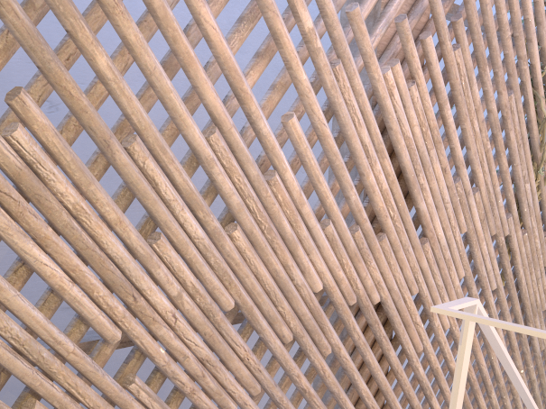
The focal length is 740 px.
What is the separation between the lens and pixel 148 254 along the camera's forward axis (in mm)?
1445

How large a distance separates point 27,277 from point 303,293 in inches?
28.4

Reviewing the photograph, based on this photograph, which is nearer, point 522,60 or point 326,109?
point 326,109

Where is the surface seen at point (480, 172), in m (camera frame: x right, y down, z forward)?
(0.66, -0.10, 2.51)

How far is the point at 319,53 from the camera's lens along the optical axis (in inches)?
70.8

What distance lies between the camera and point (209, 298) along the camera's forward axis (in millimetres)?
1587

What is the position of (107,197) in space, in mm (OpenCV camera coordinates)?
(-283, -5, 1372)

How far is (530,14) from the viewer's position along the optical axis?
263 cm

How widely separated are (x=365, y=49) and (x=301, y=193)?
38 cm

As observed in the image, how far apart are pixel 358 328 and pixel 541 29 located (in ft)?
4.21

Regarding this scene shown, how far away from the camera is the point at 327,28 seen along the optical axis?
184 cm

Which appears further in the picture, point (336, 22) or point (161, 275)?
point (336, 22)

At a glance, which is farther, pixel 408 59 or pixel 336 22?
pixel 408 59

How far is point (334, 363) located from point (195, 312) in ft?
2.23

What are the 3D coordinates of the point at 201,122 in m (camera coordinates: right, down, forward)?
(-0.31, -0.33, 3.61)

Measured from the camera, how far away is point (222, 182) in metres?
1.59

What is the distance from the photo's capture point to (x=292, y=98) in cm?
400

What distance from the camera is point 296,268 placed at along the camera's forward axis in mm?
1805

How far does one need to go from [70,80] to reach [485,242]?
1.70 meters

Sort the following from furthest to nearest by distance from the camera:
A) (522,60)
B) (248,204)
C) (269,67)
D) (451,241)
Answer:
(269,67), (522,60), (451,241), (248,204)

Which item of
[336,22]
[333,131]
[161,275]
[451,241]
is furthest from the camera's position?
[451,241]

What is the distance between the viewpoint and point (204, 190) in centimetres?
165

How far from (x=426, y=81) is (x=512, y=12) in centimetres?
47
